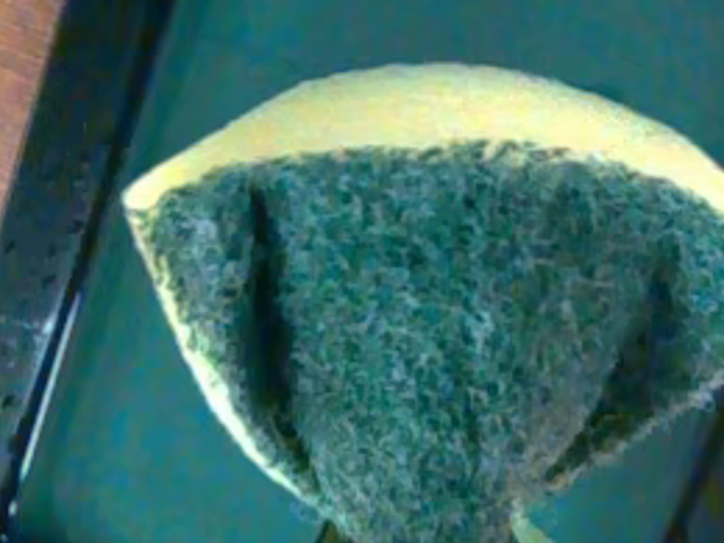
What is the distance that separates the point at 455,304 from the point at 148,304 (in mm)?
203

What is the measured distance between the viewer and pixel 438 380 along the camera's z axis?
0.070m

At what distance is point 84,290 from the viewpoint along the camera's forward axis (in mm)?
263

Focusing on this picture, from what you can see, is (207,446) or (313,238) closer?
(313,238)

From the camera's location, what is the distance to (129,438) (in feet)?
0.882

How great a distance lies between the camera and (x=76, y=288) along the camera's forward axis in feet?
0.856

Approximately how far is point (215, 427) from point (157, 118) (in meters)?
0.088

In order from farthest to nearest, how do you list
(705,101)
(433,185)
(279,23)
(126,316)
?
(126,316), (279,23), (705,101), (433,185)

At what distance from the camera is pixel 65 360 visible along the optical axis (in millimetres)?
269

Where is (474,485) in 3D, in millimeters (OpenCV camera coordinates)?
(9, 16, 70)

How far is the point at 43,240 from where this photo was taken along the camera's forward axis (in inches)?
9.41

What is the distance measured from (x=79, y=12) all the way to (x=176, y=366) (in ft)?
0.331

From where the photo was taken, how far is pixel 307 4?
238mm

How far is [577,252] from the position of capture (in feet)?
0.227

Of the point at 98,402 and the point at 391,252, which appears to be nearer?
the point at 391,252

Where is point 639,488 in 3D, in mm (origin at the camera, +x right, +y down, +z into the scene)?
(73, 57, 238)

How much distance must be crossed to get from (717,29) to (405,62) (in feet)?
0.261

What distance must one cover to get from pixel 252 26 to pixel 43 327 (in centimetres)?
10.0

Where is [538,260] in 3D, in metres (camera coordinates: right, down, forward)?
(0.014, -0.001, 0.069)

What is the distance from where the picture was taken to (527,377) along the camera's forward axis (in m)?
0.070

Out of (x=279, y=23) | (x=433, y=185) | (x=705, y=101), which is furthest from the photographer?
(x=279, y=23)
